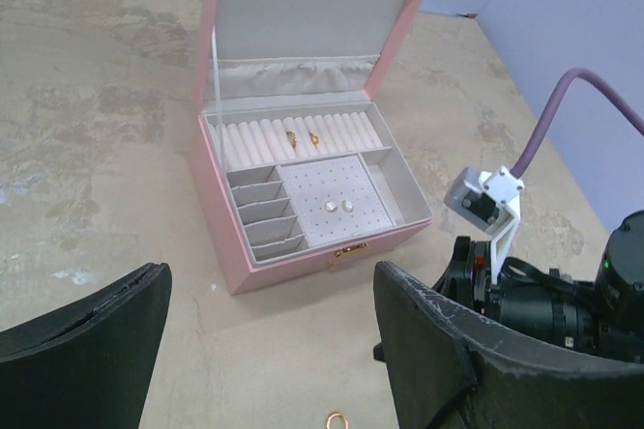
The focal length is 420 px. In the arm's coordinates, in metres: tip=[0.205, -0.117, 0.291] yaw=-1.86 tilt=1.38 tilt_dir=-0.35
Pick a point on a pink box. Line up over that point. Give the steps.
Pink box: at (310, 192)
Spot straight below the gripper: (177, 378)
Gap right in the picture ≈ 0.103 m
Gap up in the picture ≈ 0.177 m
Picture right, in the arm's axes = (cos(yaw), sin(yaw)) = (cos(-1.86), sin(-1.86)) = (-0.285, -0.958)
Picture up, in the arm's axes = (-sin(yaw), cos(yaw)) = (0.958, -0.285)
Move = gap right · picture right + gap up · picture up = 0.103 · (-0.285, -0.958) + 0.177 · (0.958, -0.285) = (0.140, -0.149) m
New position = tip + move = (0.205, -0.117) + (0.140, -0.149) = (0.345, -0.266) m
Length of the move = √(0.140² + (-0.149)²) = 0.204 m
Lined up before the move (within 0.02 m)? 0.204 ≥ 0.02, so no
